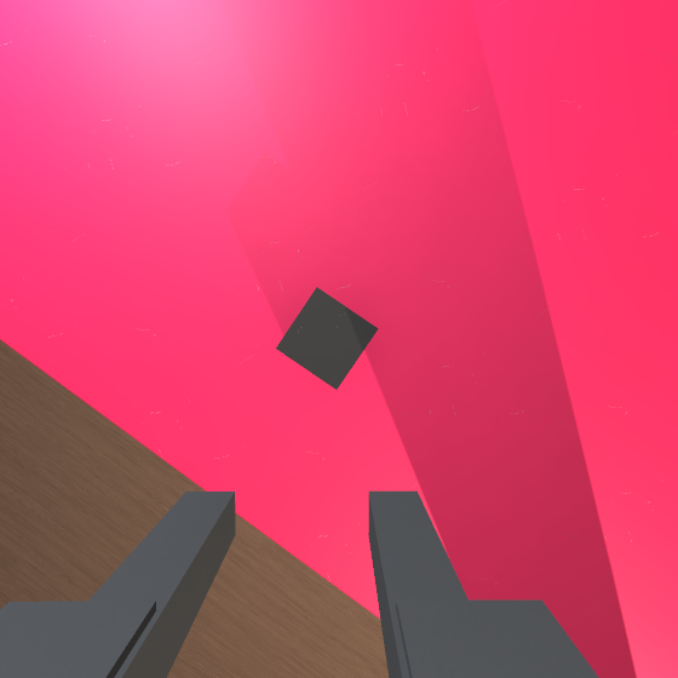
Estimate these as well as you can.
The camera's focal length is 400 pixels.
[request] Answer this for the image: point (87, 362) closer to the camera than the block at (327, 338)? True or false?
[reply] false
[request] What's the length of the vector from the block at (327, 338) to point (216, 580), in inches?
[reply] 53.4 inches
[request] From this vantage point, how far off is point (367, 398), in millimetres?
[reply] 323 millimetres
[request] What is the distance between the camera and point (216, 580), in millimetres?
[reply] 1300 millimetres
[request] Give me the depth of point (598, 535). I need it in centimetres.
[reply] 31.9 centimetres
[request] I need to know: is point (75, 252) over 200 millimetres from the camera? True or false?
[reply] true
